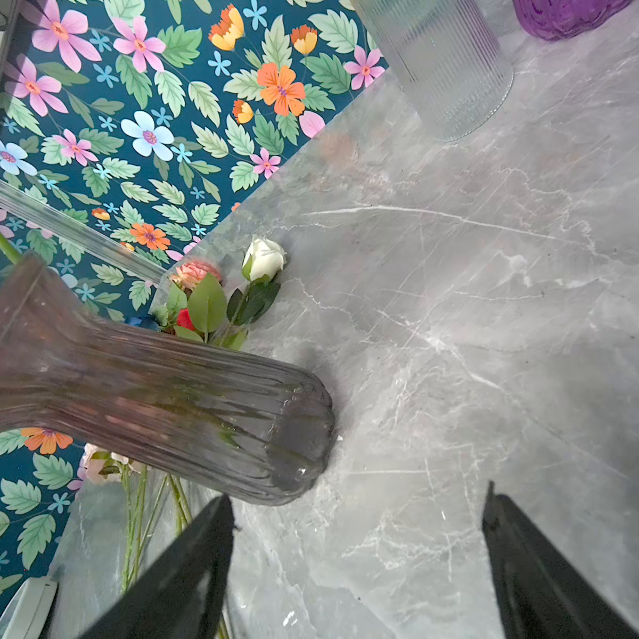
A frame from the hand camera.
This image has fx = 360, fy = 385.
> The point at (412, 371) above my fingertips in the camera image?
Yes.
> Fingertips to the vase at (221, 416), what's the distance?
16.5 cm.
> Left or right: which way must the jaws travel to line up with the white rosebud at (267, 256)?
Left.
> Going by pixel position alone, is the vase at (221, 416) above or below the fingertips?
Above.
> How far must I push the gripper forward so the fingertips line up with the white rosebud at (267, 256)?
35.9 cm.
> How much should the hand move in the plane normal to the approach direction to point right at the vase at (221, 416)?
Left 8.6 cm / down 7.6 cm.
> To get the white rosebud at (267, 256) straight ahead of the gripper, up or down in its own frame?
Down.
